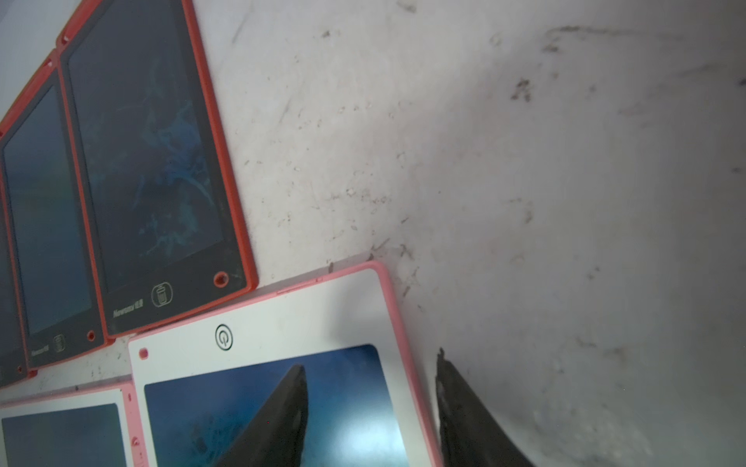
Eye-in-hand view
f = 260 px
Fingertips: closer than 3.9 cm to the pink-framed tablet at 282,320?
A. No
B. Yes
A
